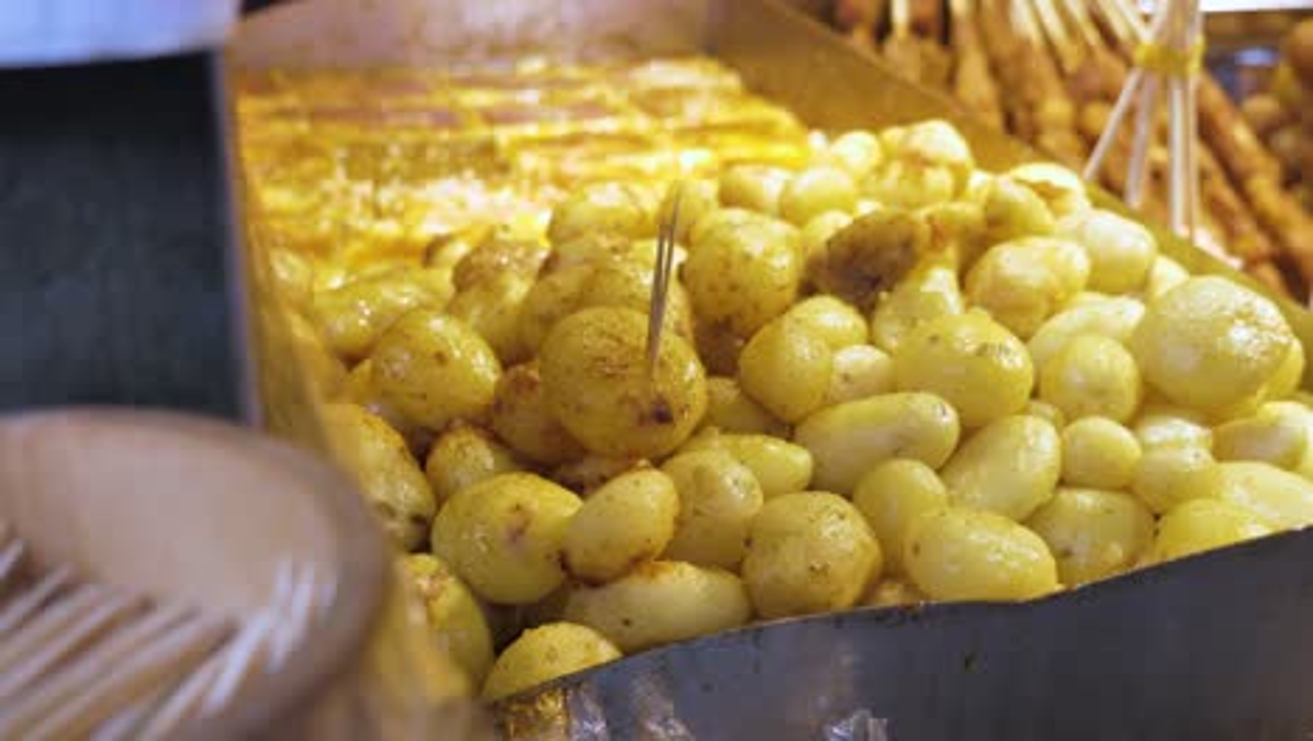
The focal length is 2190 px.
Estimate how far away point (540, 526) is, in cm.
54.4
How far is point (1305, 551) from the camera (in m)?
0.527
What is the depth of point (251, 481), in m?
0.322
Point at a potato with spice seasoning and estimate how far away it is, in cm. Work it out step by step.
Pixel: (660, 604)
Edges: (565, 613), (747, 599)
Span in the image = sqrt((747 - 565)^2 + (613 - 599)^2) = 183 px
Actual span ≈ 4.5 cm
Depth = focal length * actual span / span in the image = 2190 * 4.5 / 183 = 53.9 cm
